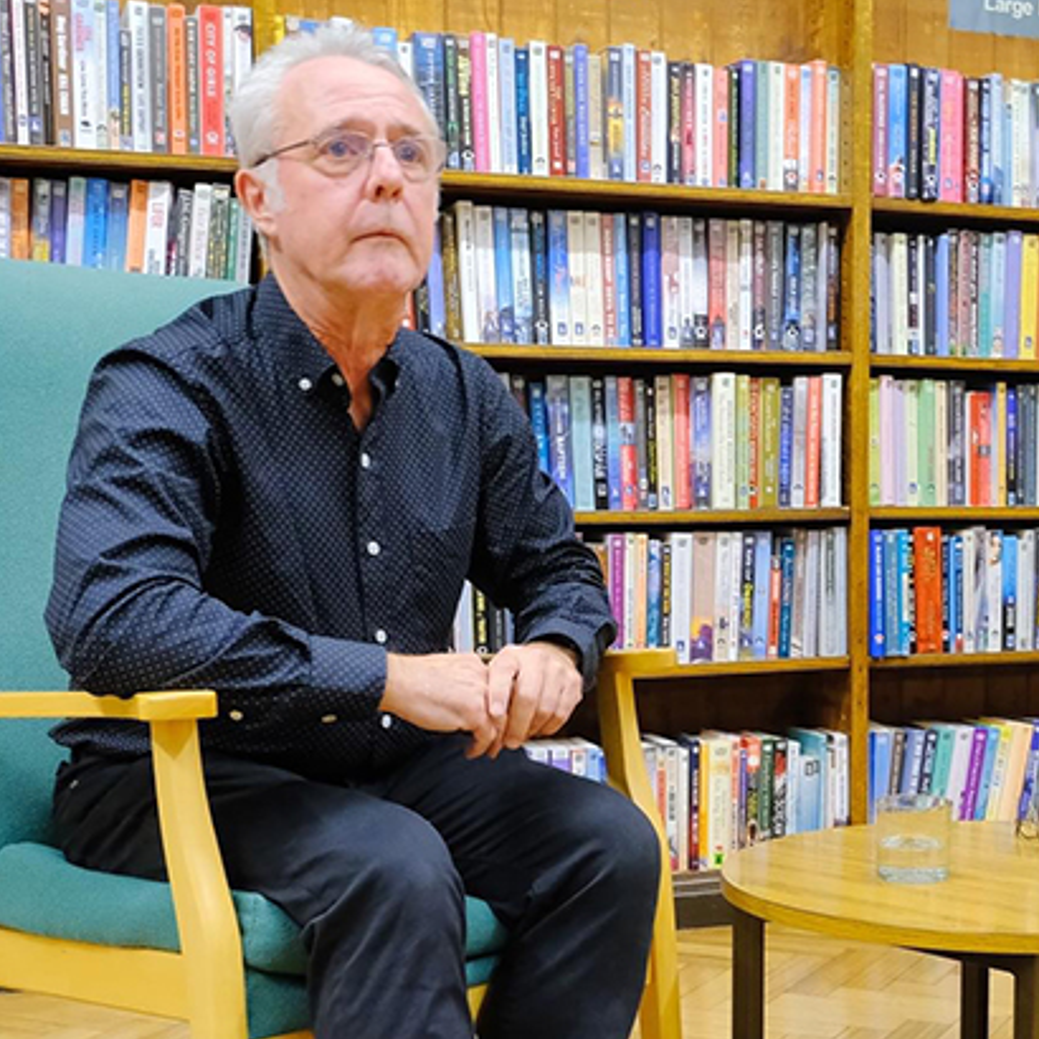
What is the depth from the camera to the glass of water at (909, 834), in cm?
194.5
